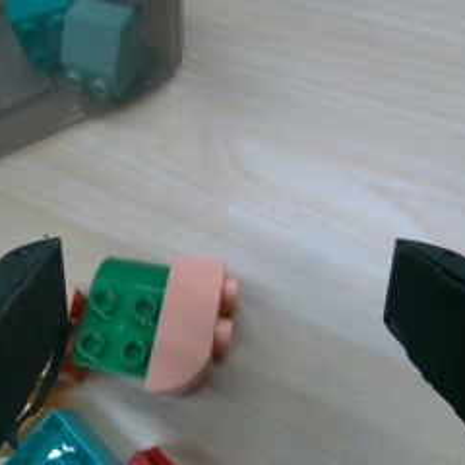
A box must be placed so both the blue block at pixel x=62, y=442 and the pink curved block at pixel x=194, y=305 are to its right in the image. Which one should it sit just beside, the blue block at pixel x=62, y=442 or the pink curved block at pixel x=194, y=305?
The blue block.
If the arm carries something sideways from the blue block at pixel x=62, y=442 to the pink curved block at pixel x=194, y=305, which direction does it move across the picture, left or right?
Right.
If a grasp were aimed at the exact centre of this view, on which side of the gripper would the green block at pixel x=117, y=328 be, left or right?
Left.
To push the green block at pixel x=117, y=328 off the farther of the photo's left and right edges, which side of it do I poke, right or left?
Left.
